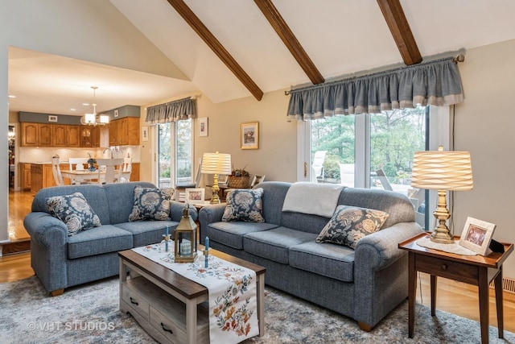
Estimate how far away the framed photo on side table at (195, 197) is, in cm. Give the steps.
Edges: (185, 196), (204, 196)
Real size ~ 26.7 cm
Size in the image = 204 - 185 = 19 px
Focal length ~ 320 px
Depth = focal length * real size / size in the image = 320 * 26.7 / 19 = 449.7 cm
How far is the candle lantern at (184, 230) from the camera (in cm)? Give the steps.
Edges: (186, 204), (186, 262)
Real size ~ 39.1 cm
Size in the image = 262 - 204 = 58 px
Depth = focal length * real size / size in the image = 320 * 39.1 / 58 = 215.7 cm
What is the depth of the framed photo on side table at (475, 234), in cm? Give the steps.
Edges: (486, 221), (477, 254)
Real size ~ 21.2 cm
Size in the image = sqrt((486 - 477)**2 + (254 - 221)**2) = 34 px
Depth = focal length * real size / size in the image = 320 * 21.2 / 34 = 199.5 cm
